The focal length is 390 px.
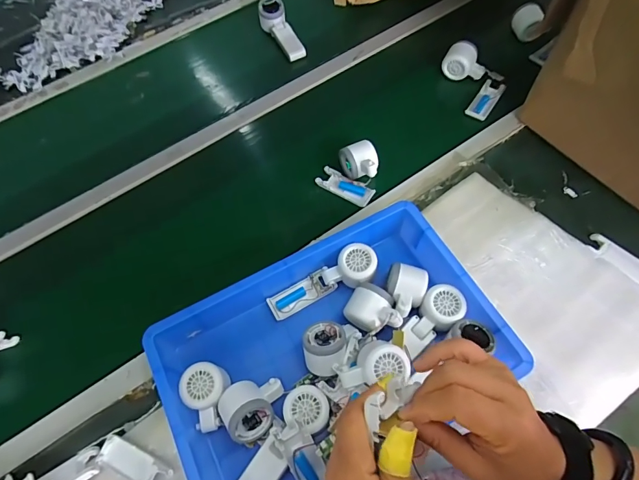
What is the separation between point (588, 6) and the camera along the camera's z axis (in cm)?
53.8

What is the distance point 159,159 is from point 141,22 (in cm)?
45.4

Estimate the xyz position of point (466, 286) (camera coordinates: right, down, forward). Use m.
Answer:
(0.202, 0.063, 0.539)

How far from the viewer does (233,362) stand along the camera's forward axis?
22.84 inches

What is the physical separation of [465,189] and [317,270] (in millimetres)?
295

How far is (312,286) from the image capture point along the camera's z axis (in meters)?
0.603

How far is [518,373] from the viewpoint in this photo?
0.496m

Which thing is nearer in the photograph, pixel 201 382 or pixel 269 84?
pixel 201 382

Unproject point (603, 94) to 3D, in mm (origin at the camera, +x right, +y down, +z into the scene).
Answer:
(416, -213, 576)

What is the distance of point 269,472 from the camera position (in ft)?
1.559

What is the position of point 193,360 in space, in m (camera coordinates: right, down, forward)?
(-0.181, 0.172, 0.563)

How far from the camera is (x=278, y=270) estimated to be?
55.7 cm

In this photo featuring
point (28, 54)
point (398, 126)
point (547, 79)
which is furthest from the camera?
point (28, 54)

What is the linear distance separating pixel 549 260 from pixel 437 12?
25.83 inches

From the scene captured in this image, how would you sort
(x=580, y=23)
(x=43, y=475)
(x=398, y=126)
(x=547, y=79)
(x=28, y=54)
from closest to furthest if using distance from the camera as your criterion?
(x=43, y=475)
(x=580, y=23)
(x=547, y=79)
(x=398, y=126)
(x=28, y=54)

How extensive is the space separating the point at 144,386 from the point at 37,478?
0.155m

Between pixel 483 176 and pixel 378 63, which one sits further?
pixel 378 63

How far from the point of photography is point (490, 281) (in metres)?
0.604

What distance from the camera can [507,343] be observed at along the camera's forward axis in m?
0.504

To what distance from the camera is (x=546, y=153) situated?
711 mm

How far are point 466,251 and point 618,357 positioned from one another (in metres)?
0.241

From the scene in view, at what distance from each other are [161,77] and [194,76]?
73 millimetres

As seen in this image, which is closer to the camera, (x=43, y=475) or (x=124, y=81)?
(x=43, y=475)
